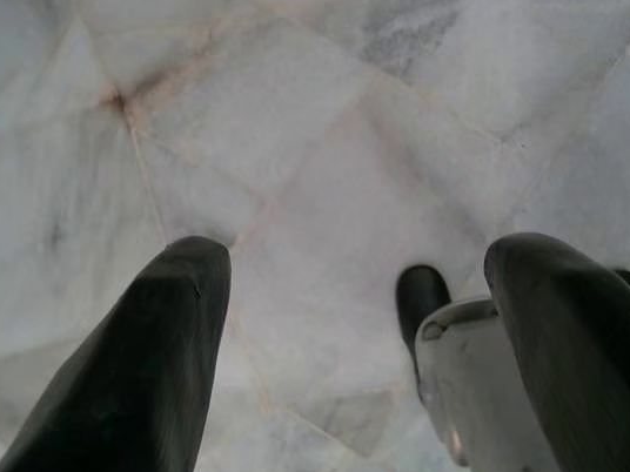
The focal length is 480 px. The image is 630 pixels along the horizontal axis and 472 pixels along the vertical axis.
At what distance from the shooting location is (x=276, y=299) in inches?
25.28

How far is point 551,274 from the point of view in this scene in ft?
0.251

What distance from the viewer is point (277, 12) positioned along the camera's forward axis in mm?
621

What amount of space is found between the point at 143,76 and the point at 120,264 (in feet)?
0.866

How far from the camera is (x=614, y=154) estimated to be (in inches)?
22.80

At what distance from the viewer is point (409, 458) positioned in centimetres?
63.2

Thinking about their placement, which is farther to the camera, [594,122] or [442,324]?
[594,122]

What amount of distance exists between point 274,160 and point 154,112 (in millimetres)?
182

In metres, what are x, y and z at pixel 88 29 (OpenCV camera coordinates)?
(-0.316, -0.289, 0.658)

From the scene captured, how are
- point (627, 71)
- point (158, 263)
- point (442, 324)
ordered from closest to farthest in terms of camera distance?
point (158, 263) → point (442, 324) → point (627, 71)

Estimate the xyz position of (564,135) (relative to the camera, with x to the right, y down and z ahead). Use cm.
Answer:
(31.9, -12.9, 58.7)

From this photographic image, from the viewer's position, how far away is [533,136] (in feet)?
1.944

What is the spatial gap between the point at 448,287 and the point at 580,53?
34.0cm

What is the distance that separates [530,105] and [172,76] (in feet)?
1.570

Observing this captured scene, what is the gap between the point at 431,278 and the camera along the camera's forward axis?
0.599 m

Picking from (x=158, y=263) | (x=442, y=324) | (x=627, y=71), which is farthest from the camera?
(x=627, y=71)

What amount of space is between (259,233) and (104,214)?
0.225 meters

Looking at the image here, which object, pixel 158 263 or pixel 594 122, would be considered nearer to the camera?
pixel 158 263

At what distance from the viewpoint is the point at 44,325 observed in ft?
2.264

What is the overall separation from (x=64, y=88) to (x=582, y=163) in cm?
70.8

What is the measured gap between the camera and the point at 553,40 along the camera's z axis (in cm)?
58.1

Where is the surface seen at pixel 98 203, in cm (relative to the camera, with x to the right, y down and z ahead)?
(-30.5, -4.6, 67.1)

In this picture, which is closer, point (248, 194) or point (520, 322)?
point (520, 322)
